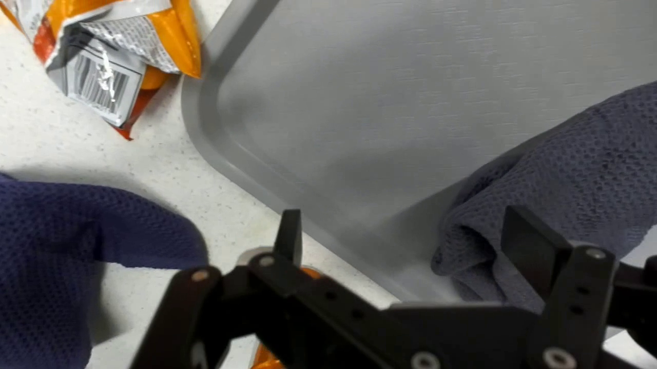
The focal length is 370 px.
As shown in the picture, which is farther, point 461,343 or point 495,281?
point 495,281

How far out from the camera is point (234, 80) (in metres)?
0.26

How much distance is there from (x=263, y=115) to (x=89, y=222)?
161mm

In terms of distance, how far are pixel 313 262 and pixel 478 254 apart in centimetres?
14.3

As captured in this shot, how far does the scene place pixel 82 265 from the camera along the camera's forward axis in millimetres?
307

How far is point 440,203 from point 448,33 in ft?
0.41

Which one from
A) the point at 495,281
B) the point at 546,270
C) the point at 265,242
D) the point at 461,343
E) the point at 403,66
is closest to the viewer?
the point at 461,343

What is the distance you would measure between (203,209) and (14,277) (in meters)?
0.13

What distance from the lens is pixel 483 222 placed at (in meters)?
0.22

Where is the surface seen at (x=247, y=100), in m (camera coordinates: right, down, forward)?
(-0.060, -0.056, 0.263)

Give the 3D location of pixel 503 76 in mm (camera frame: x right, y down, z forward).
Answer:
(114, -69, 248)

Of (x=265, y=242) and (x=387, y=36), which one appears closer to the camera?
(x=387, y=36)

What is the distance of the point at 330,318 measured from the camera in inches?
3.21

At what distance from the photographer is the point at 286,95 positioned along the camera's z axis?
0.852 feet

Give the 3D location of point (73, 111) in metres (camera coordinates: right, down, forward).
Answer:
(-0.188, -0.050, 0.273)

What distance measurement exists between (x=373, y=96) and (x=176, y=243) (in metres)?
0.20

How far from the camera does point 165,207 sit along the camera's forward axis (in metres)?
0.31

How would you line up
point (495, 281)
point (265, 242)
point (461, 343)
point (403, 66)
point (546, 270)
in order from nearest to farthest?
point (461, 343)
point (546, 270)
point (403, 66)
point (495, 281)
point (265, 242)

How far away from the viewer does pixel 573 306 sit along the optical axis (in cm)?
8.4

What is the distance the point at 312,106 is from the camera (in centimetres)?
26.3

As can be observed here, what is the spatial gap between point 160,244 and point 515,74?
29.8 centimetres

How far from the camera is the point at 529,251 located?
0.448 feet

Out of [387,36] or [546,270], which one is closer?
[546,270]
